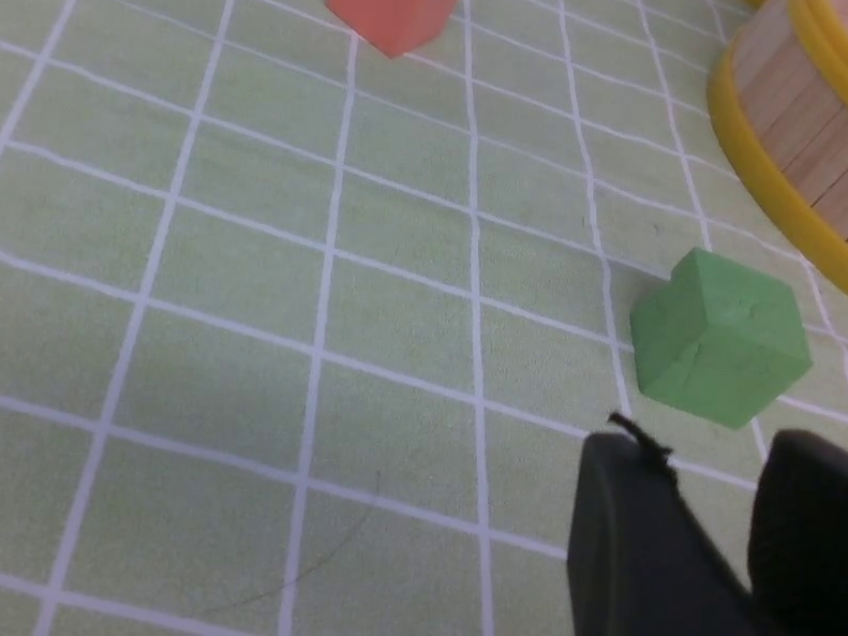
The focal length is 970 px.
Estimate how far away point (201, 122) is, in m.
0.30
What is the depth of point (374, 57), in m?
0.36
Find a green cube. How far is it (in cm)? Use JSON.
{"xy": [722, 348], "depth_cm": 27.9}
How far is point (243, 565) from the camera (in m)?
0.21
